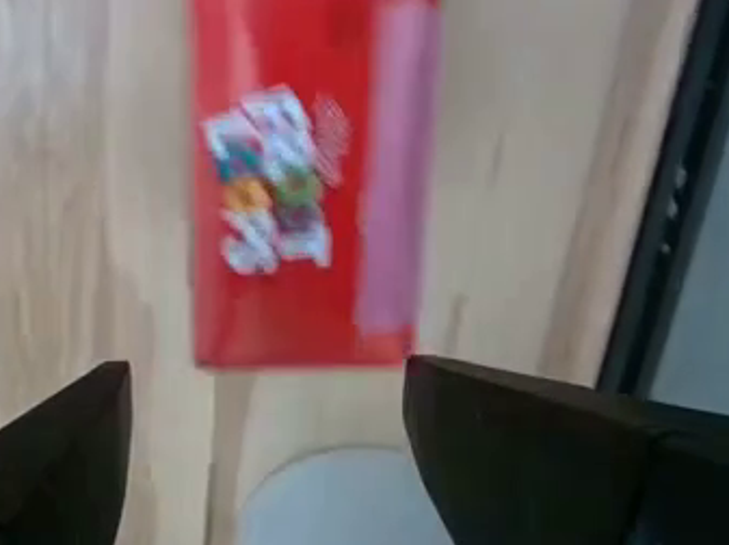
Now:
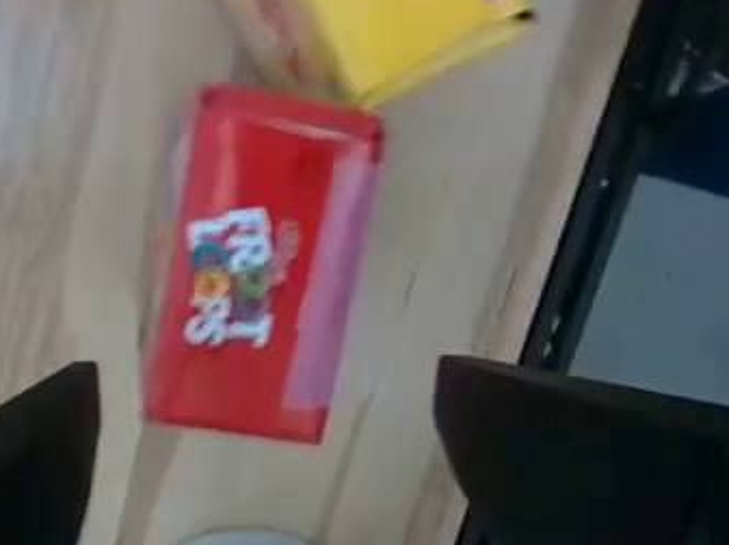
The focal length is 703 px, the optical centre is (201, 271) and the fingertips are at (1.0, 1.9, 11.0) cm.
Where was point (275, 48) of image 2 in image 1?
out of view
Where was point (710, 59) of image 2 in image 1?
out of view
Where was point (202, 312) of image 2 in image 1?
[243, 232]
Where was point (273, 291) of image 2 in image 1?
[325, 196]
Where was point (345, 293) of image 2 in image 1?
[416, 179]
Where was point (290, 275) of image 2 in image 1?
[344, 172]
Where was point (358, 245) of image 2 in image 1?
[424, 117]
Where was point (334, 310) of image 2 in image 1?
[406, 203]
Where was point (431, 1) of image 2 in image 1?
out of view
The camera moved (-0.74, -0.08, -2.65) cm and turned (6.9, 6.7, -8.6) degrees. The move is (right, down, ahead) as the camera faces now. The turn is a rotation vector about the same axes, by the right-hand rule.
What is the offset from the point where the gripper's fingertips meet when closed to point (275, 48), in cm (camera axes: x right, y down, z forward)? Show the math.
In image 1: out of view, so can't triangulate
Depth by eye ≈ 19.6 cm
Right of the camera = (x - centre x) · depth / focal length = (275 - 201) · 19.6 / 703 = 2.1 cm
Down from the camera = (y - centre y) · depth / focal length = (48 - 271) · 19.6 / 703 = -6.2 cm
From the fingertips = (right, down, depth) - fingertips = (2.1, -6.2, 19.6) - (1.0, 1.9, 11.0) = (1.1, -8.1, 8.6) cm
Is that point where the fingertips would close? no
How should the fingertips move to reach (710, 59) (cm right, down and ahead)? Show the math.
In image 1: out of view, so can't triangulate
Depth by eye ≈ 24.9 cm
Right of the camera ≈ 18.3 cm
Down from the camera ≈ -7.6 cm
From the fingertips = (right, down, depth) - fingertips = (18.3, -7.6, 24.9) - (1.0, 1.9, 11.0) = (17.3, -9.5, 13.9) cm
Is that point where the fingertips would close? no
